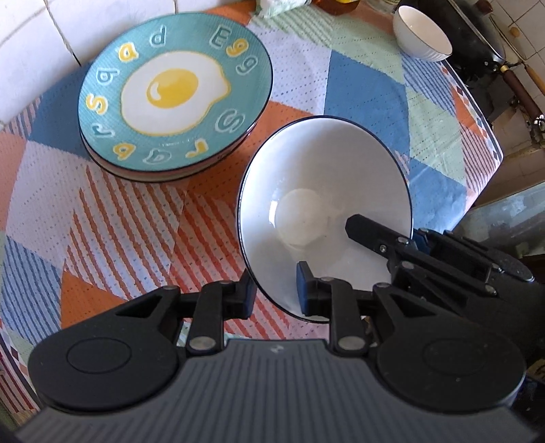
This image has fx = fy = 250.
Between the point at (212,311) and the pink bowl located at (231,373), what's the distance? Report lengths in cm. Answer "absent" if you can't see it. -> absent
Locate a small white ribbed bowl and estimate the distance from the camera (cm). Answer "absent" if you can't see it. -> (421,34), 31.2 centimetres
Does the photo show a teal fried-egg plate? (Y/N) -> Y.
